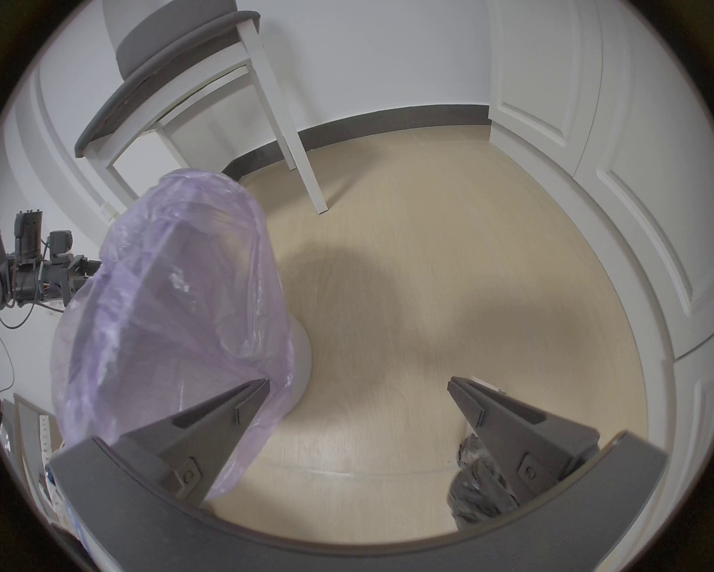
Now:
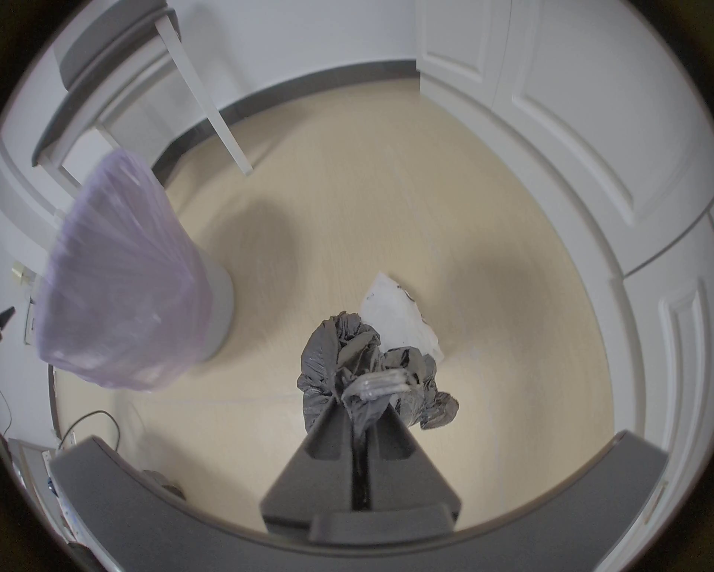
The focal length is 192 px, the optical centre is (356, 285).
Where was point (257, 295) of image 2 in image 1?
[339, 362]
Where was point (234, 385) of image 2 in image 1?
[302, 455]
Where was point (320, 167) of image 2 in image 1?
[406, 219]
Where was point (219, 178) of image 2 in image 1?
[288, 211]
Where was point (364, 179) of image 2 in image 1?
[456, 241]
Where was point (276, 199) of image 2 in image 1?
[358, 249]
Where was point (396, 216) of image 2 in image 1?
[493, 290]
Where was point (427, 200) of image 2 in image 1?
[521, 273]
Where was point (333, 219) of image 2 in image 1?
[427, 285]
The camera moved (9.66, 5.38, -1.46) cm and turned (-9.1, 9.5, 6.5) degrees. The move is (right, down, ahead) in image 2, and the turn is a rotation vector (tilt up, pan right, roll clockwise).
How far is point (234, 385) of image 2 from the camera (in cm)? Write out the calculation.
In image 1: (302, 455)
Lens distortion: too large to triangulate
Depth ≈ 23.3 cm
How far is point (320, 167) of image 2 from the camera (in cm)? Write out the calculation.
In image 1: (406, 219)
Lens distortion: too large to triangulate
Depth ≈ 36.6 cm
